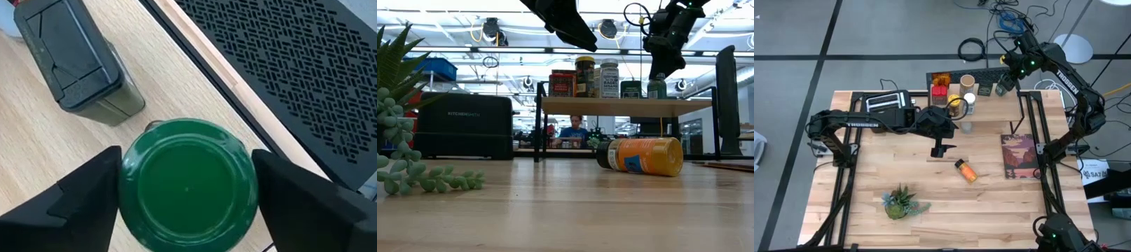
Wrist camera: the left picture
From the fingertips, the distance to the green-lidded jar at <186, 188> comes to 0.021 m.
